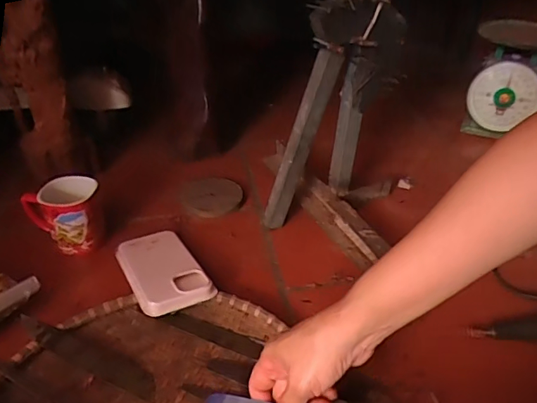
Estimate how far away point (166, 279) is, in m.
0.600
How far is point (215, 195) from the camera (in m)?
0.773
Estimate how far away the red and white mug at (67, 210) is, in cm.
66.7
